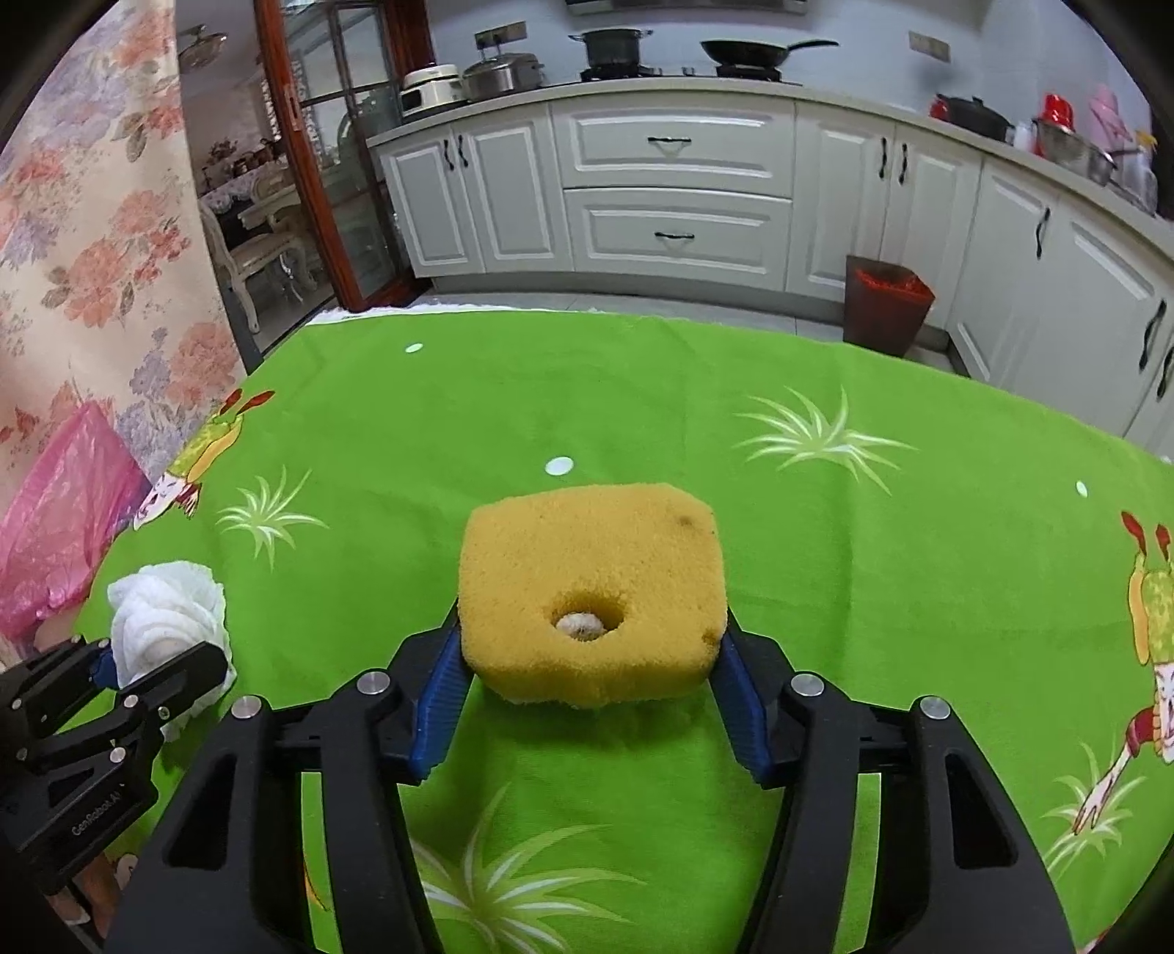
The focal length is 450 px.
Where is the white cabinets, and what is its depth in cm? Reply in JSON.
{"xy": [676, 183], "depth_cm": 114.0}
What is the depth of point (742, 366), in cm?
20.5
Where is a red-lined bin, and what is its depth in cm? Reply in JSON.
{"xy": [885, 301], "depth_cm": 94.2}
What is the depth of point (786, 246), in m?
1.16
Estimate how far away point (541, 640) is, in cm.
9.4
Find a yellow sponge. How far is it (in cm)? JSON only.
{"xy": [587, 551], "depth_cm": 10.9}
